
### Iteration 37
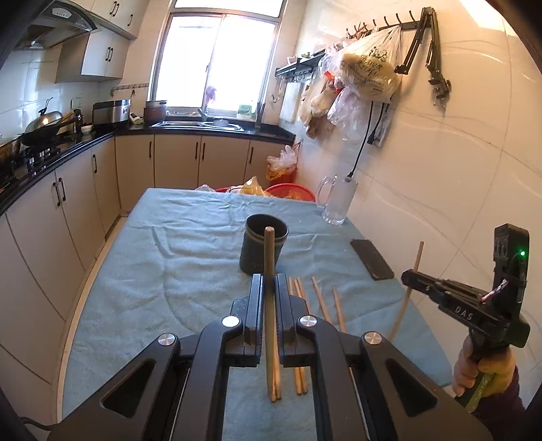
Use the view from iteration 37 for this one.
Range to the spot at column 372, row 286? Roughly 44.2 centimetres

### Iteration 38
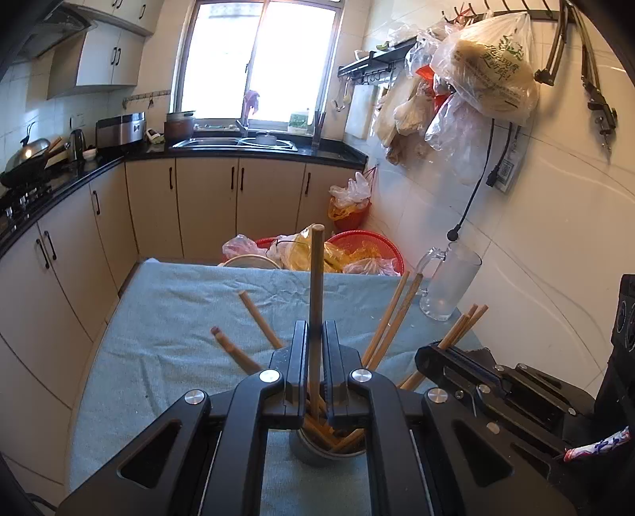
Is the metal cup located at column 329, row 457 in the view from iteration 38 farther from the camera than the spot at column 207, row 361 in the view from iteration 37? Yes
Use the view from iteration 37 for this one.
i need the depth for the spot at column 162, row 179 Roughly 146.9 centimetres
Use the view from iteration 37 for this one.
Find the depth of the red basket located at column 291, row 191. Roughly 115.0 centimetres
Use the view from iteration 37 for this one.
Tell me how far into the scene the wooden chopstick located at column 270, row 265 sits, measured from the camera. Roughly 11.6 centimetres
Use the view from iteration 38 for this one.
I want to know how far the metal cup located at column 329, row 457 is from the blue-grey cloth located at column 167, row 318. Roughly 31.9 centimetres
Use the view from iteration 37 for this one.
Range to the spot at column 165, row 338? Roughly 6.4 centimetres
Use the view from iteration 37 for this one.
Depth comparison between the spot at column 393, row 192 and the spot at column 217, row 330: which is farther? The spot at column 393, row 192
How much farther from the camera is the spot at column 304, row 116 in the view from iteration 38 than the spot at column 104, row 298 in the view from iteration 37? 131.5 centimetres
